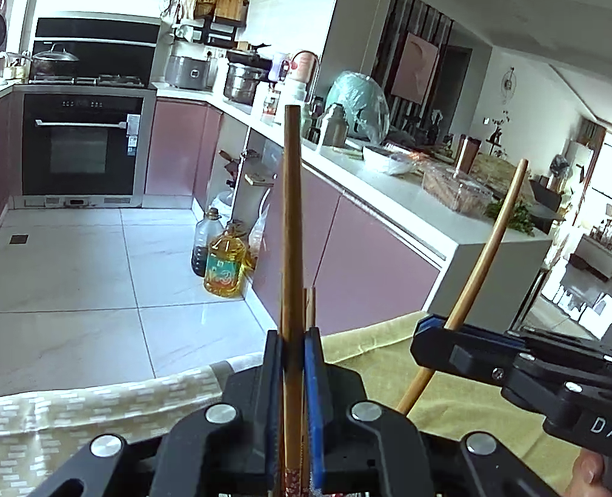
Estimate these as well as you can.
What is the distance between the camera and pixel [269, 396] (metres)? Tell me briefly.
Pixel [269, 396] sits about 0.09 meters away.
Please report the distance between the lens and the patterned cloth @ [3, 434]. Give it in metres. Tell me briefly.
Around 0.21 meters.
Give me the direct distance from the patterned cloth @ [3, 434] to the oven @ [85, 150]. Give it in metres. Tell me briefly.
I get 2.16 meters.
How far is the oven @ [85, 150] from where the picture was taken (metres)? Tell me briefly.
Looks like 1.93 meters.
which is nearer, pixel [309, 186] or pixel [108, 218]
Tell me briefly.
Should be pixel [309, 186].
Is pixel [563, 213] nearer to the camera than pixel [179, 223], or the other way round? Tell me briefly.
Pixel [179, 223], I think.
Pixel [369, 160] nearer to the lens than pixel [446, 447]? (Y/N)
N
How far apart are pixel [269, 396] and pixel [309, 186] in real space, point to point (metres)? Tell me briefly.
That's roughly 1.17 meters.
